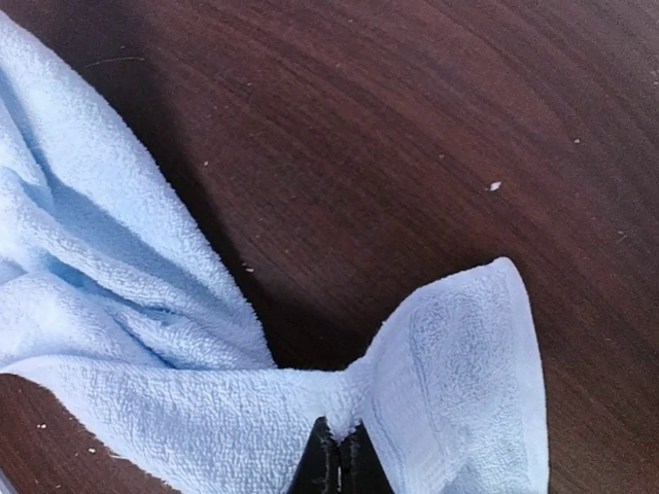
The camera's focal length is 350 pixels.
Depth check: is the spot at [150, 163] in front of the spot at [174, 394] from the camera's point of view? No
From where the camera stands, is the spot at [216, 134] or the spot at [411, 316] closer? The spot at [411, 316] sits closer.
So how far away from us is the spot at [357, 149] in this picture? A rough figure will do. Maybe 6 inches.
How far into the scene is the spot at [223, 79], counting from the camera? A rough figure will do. 6 inches or so.
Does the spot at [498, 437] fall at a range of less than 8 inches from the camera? Yes
